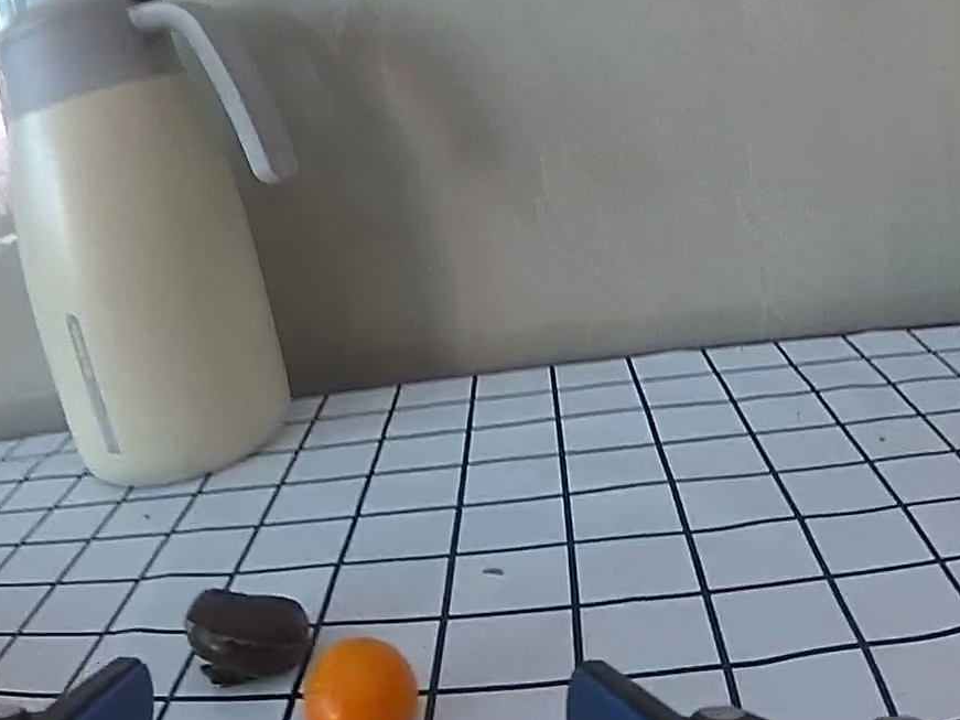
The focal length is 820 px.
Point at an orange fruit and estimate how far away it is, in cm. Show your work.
Pixel: (359, 696)
Edges: (303, 695), (417, 695)
Size in the image = 417 - 303 = 114 px
Physical size ~ 3.3 cm
Depth = focal length * physical size / size in the image = 820 * 3.3 / 114 = 23.7 cm
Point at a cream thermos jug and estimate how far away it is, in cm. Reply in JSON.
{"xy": [139, 264], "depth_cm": 40.0}
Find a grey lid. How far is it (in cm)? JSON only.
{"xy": [78, 44], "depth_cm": 35.8}
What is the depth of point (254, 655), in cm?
26.7
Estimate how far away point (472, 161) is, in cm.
47.5
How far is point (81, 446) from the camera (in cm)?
46.2
